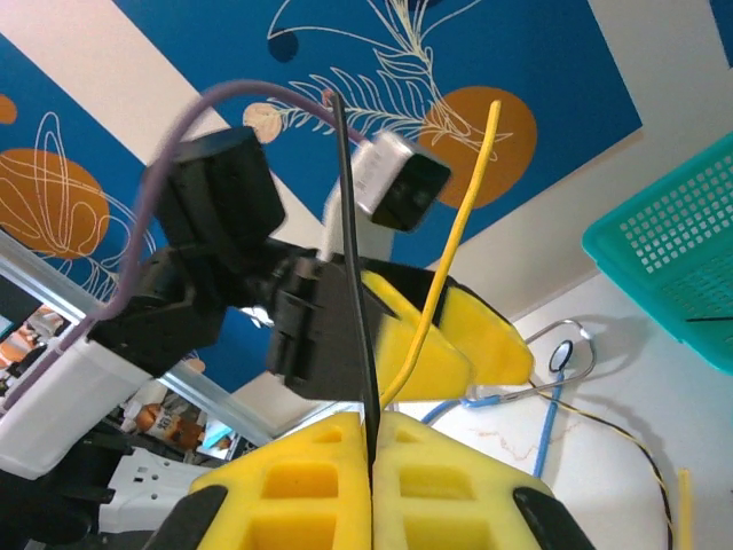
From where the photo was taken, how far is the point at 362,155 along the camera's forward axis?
22.4cm

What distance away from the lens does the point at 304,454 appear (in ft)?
0.239

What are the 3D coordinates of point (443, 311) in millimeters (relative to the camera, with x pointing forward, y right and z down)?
(251, 44, 20)

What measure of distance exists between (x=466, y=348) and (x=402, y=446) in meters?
0.171

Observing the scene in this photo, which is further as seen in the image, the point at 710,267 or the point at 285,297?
the point at 710,267

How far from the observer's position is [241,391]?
81.9 centimetres

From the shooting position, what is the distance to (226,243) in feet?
0.846

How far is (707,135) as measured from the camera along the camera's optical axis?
586mm

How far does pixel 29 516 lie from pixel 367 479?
0.436 m

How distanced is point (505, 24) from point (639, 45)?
0.165 metres

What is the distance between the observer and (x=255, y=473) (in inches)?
2.64

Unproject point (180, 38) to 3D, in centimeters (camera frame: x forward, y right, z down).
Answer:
(51.1, -21.1, -27.1)

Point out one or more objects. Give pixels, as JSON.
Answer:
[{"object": "yellow cable", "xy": [458, 229]}, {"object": "black cable", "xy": [349, 229]}]

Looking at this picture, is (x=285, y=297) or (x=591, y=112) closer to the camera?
(x=285, y=297)

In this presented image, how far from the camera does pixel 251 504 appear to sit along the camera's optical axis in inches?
2.35

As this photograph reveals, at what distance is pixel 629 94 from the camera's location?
555mm

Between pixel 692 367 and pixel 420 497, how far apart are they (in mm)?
520

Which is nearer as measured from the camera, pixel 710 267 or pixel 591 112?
pixel 710 267
